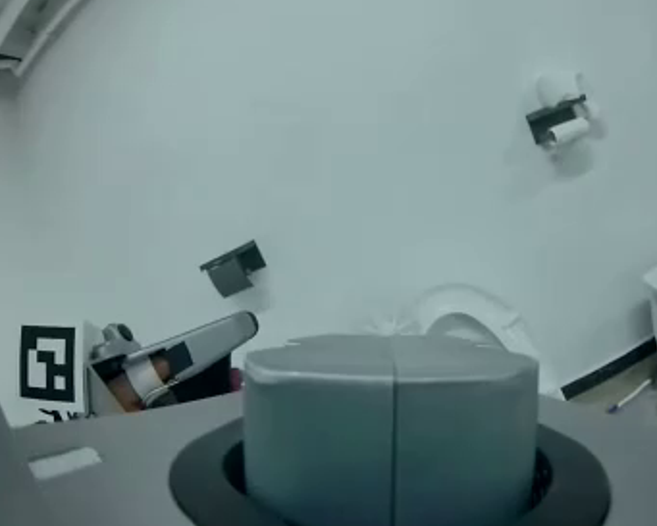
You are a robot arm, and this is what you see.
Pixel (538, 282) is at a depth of 31.1in.
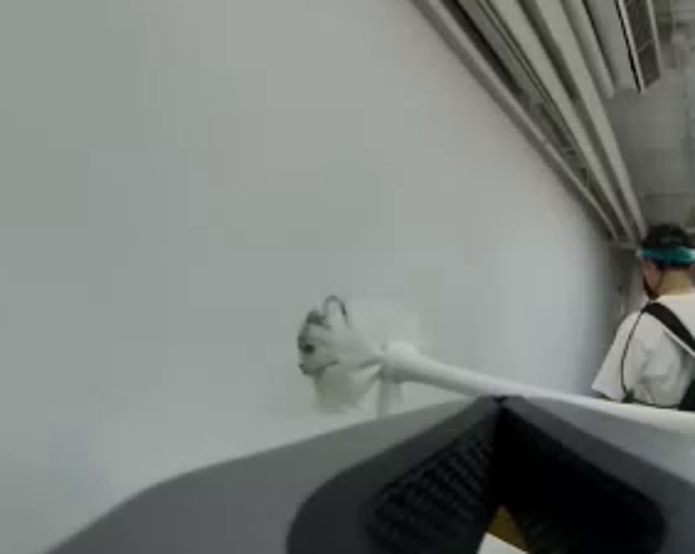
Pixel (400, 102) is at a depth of 50.7in.
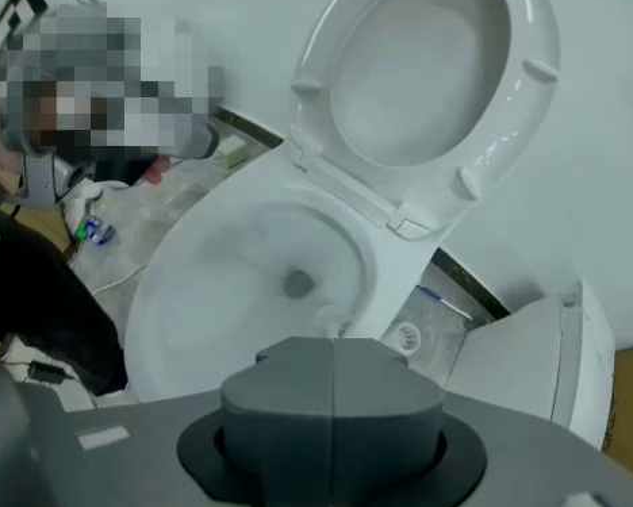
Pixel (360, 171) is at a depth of 13.4in.
